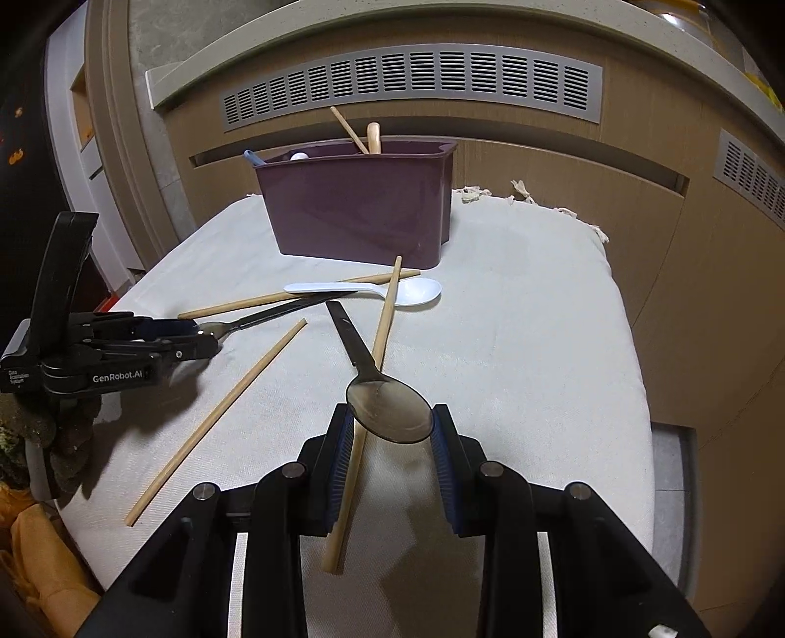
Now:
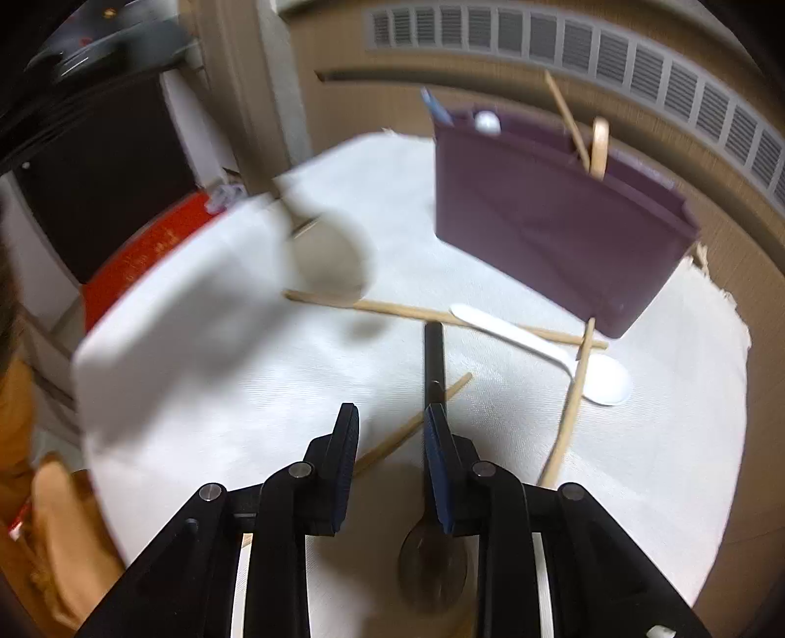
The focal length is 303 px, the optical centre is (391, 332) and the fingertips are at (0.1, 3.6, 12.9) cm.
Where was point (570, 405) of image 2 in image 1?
[383, 315]
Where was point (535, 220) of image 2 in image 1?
[333, 206]
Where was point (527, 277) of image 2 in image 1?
[347, 254]
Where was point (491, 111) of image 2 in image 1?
[302, 147]
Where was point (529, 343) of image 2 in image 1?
[347, 289]
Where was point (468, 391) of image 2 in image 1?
[304, 332]
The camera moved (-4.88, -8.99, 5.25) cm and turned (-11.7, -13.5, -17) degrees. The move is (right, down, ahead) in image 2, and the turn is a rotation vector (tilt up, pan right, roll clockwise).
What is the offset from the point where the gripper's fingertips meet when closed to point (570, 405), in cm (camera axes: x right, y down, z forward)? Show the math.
Match in image 1: (383, 315)
Lens distortion: too large to triangulate
Estimated depth ~ 15.4 cm
Right of the camera ~ 10.7 cm
Down from the camera ~ 4.3 cm
Offset = (right, down, depth) - fingertips = (10.7, 4.3, 15.4) - (0.1, 3.6, 12.9) = (10.6, 0.7, 2.5) cm
If I closed now, would that point be between the fingertips? no
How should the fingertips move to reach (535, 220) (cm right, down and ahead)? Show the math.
Match in image 1: (333, 206)
Lens distortion: large, but it has little effect on this depth
Corrected for the turn = (333, 206) rotated by (11.7, 13.5, 17) degrees = (455, 124)
Parallax in y = 124 - 220 = -96 px
Pixels from centre = 124 - 332 = -208 px
Depth = (focal length * move down - pixels from centre * move ahead) / parallax = (303 * (-8.99) - (-208) * 5.25) / (-96) = (-2723.97 - (-1092)) / (-96) = -1631.97 / (-96) = 17.0 cm
Right of the camera ~ 9.3 cm
Down from the camera ~ -7.3 cm
Offset = (right, down, depth) - fingertips = (9.3, -7.3, 17.0) - (0.1, 3.6, 12.9) = (9.2, -10.9, 4.1) cm
If I closed now, would that point be between the fingertips? no
